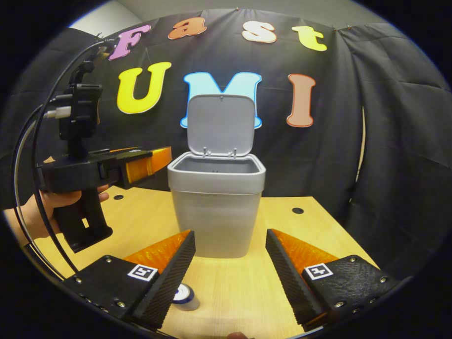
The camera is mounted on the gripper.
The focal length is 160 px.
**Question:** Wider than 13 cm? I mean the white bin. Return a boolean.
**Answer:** true

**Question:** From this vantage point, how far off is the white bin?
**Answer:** about 44.2 cm

